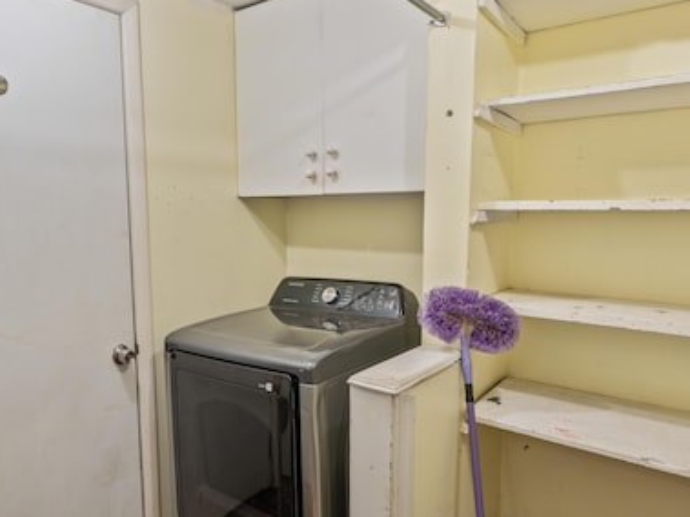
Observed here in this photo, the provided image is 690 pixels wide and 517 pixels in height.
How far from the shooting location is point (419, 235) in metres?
2.14

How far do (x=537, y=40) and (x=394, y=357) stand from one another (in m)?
1.28

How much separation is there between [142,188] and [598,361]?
5.92 feet

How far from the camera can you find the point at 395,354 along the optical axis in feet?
5.90

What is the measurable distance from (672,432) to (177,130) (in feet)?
6.58

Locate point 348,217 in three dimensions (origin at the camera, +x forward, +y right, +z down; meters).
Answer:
(2.31, 0.00, -0.19)

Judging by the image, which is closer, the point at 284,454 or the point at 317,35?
the point at 284,454

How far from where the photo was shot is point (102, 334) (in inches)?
67.6

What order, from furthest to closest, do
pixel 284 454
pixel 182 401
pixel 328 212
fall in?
pixel 328 212 > pixel 182 401 > pixel 284 454

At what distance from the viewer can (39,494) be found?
1538 millimetres

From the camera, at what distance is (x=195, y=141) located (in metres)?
2.03

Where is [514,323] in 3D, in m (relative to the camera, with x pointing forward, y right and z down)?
(1.44, 0.47, 0.19)

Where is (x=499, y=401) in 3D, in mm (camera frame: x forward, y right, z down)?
(1748, 527, 499)

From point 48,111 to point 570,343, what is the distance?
2018mm

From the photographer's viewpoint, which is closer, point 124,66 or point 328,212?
point 124,66

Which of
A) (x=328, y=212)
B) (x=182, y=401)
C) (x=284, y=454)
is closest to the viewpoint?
(x=284, y=454)

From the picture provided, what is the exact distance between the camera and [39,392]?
1.54 meters

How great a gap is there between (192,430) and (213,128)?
126cm

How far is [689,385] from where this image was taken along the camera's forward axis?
1713 mm

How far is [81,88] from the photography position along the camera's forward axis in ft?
5.32

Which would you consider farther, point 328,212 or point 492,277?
point 328,212

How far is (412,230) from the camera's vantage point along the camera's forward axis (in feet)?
7.06

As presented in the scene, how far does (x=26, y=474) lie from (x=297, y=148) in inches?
61.4
